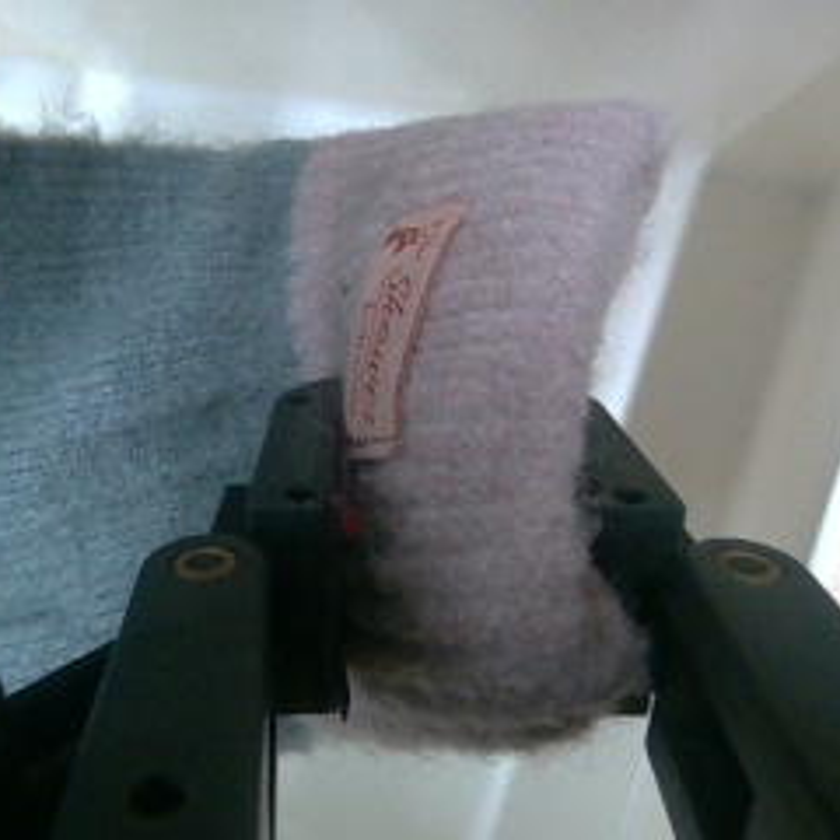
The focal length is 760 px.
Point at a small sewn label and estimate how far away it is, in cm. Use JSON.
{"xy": [400, 330], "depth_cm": 9.2}
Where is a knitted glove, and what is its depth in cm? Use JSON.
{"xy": [54, 456], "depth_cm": 11.5}
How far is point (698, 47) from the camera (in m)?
0.183
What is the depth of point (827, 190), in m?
0.170
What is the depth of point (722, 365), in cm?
17.5
